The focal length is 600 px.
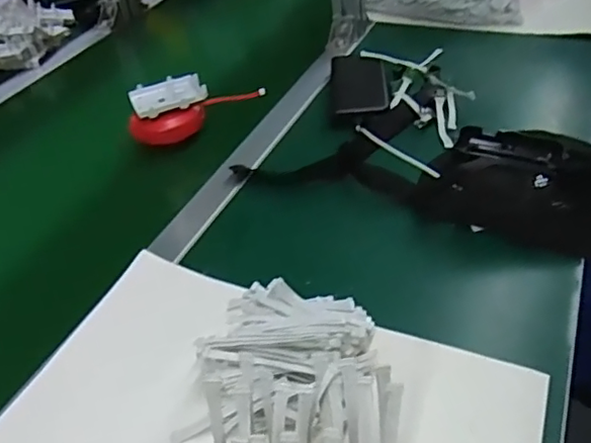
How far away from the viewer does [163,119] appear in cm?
73.8

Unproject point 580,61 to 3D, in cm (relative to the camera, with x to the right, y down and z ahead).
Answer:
(46.3, -26.1, 95.8)

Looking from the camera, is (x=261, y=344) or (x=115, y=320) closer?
(x=261, y=344)

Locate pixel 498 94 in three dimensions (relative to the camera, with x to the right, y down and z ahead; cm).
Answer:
(35.5, -22.2, 103.4)

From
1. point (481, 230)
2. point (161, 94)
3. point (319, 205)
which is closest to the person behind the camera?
point (481, 230)

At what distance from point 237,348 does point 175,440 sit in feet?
0.251

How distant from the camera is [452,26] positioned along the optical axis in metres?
1.004

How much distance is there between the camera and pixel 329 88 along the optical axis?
78.3 cm

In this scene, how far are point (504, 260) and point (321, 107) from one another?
308 millimetres

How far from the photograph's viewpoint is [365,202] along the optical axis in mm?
637

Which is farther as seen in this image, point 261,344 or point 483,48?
point 483,48

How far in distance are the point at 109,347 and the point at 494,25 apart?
807mm

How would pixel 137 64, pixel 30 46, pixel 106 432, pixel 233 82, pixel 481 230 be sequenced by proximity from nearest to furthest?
pixel 106 432 → pixel 481 230 → pixel 30 46 → pixel 137 64 → pixel 233 82

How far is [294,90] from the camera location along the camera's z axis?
820mm

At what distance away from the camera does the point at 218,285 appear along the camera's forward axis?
0.537 meters

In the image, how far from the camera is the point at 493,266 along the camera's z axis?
57.6 centimetres

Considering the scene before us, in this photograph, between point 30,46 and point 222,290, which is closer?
point 222,290

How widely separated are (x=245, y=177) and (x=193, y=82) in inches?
6.82

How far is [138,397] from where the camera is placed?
1.490 ft

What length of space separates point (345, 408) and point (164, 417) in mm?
159

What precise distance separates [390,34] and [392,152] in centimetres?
45.6

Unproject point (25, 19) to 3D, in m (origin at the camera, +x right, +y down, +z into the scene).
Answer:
(-0.470, -0.352, 1.051)

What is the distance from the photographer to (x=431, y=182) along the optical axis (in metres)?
0.601
